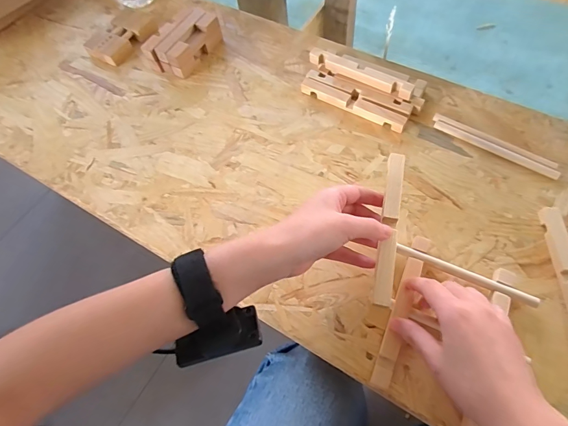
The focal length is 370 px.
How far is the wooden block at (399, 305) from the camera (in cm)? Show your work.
Edges: (422, 237), (378, 390)
Real size ≈ 15.4 cm
Size in pixels = sqrt((422 - 378)^2 + (390 - 237)^2) = 159 px
Depth = focal length * real size / size in pixels = 370 * 15.4 / 159 = 35.8 cm
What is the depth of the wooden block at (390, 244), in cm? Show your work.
Edges: (395, 153), (381, 306)
Real size ≈ 14.6 cm
Size in pixels = sqrt((395 - 381)^2 + (306 - 153)^2) = 154 px
Depth = focal length * real size / size in pixels = 370 * 14.6 / 154 = 35.1 cm
